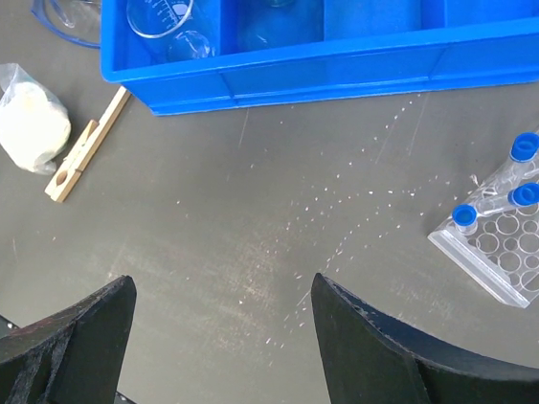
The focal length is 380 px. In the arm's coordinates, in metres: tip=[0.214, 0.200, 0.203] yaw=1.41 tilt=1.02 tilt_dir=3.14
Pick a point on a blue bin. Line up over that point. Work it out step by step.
Blue bin: pixel (382, 47)
Going straight down, the gripper lands at: (277, 282)
Gap right in the picture ≈ 0.081 m
Gap up in the picture ≈ 0.153 m
Picture right, in the arm's axes = (cos(yaw), sin(yaw)) = (cos(1.41), sin(1.41)) = (0.160, 0.987)
Picture up, in the arm's axes = (-sin(yaw), cos(yaw)) = (-0.987, 0.160)
Move = gap right × picture right + gap up × picture up = 0.081 × (0.160, 0.987) + 0.153 × (-0.987, 0.160) = (-0.138, 0.104) m
Target = tip + move = (0.214, 0.200) + (-0.138, 0.104) = (0.076, 0.304) m
Length of the move = √((-0.138)² + 0.104²) = 0.173 m
Lined up already (within 0.02 m)? 0.173 ≥ 0.02, so no
